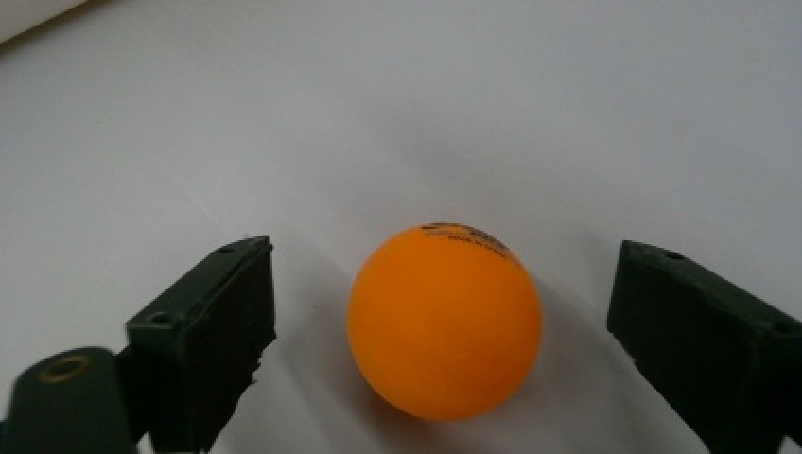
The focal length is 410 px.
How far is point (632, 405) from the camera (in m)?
0.097
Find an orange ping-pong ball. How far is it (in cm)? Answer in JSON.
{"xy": [445, 318], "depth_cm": 7.4}
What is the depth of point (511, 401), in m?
0.098
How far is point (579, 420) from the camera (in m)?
0.096
